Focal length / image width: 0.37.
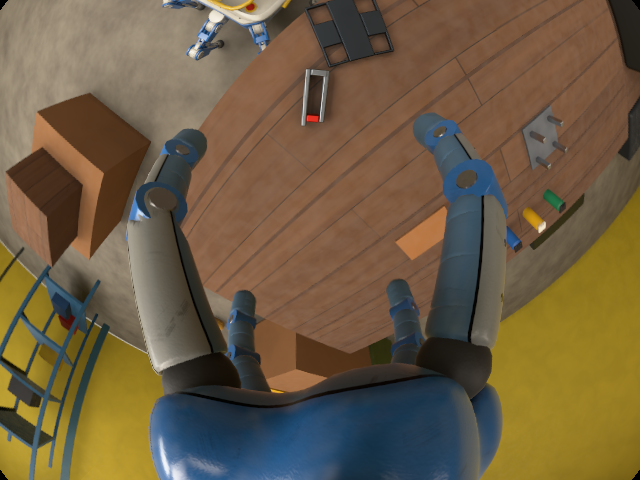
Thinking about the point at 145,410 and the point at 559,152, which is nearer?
the point at 559,152

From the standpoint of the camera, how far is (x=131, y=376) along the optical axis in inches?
97.91

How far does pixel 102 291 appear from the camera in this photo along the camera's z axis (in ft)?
6.283

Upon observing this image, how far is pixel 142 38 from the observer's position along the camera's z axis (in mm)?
675

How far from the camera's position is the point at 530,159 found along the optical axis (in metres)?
0.495

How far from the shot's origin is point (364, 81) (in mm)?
405

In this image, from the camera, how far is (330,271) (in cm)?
74.1

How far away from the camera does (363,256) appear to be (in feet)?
2.326

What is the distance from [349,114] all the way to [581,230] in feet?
12.003

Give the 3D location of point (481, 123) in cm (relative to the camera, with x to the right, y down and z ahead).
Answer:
(40.8, -29.4, 45.2)

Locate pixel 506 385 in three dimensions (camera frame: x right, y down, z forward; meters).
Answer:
(2.730, 2.130, 2.240)

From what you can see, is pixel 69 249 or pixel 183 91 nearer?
pixel 183 91

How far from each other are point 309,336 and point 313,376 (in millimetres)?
618

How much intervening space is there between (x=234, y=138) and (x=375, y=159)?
32.3cm

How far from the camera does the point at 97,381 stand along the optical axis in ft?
6.439

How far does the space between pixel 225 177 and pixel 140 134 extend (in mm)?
1077

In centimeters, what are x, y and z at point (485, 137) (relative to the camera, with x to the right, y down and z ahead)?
(43.3, -26.8, 47.5)

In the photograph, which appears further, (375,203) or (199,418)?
(375,203)

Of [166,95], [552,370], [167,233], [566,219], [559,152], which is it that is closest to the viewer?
[167,233]

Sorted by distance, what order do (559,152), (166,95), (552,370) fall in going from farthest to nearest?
(552,370)
(166,95)
(559,152)

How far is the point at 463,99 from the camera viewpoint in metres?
0.418

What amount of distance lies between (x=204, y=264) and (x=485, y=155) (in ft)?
2.936

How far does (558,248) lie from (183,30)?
4.060 metres
